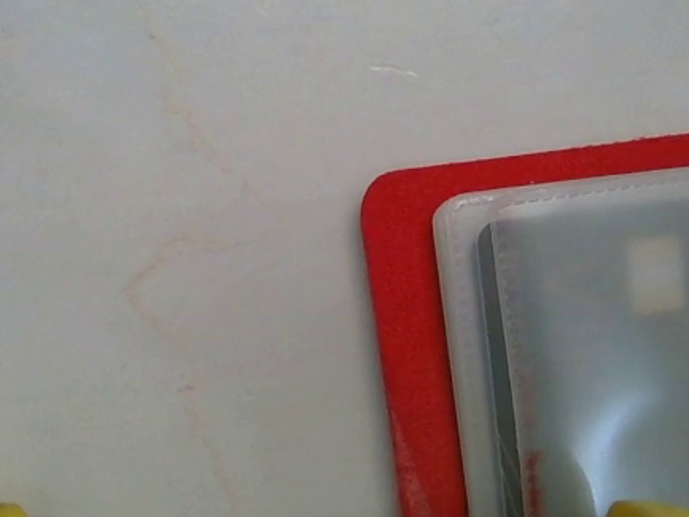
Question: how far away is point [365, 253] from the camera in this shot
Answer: I'd estimate 10 cm.

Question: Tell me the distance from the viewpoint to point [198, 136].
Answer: Maybe 10 cm.

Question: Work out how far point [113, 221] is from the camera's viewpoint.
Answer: Somewhere near 10 cm.

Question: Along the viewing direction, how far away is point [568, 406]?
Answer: Estimated at 10 cm.

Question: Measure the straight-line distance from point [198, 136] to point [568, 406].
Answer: The distance is about 7 cm.

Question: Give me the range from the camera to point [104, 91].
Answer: Maybe 10 cm.

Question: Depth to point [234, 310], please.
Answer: About 10 cm.

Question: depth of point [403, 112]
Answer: Estimated at 10 cm.

